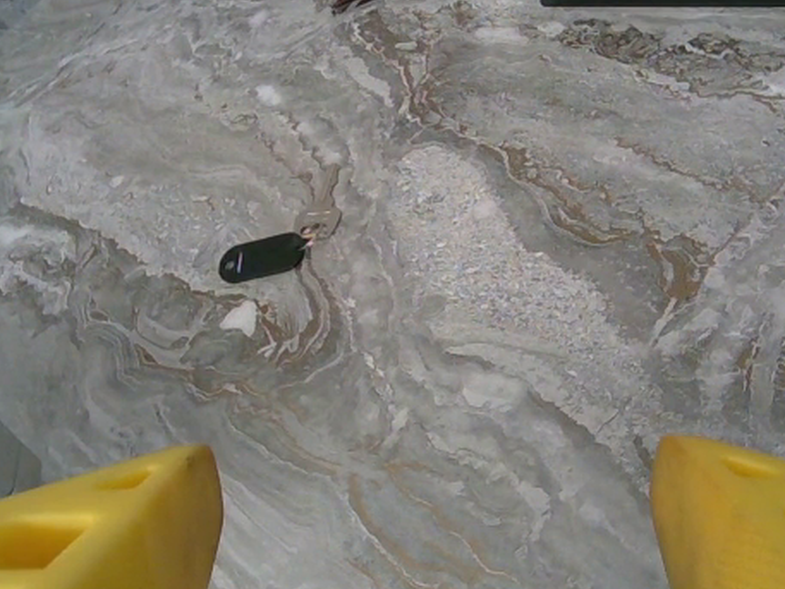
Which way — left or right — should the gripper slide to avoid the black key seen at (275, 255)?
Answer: right
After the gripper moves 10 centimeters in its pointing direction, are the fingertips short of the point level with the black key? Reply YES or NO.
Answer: YES
